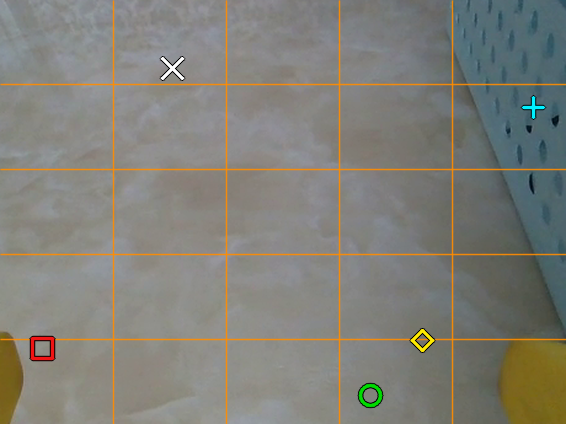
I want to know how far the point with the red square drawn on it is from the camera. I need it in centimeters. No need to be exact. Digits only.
17
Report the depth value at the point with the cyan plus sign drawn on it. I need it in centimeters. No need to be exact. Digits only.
16
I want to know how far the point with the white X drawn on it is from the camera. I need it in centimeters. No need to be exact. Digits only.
29
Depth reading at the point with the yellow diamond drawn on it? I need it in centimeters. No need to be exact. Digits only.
17
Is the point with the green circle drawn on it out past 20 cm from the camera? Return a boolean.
False
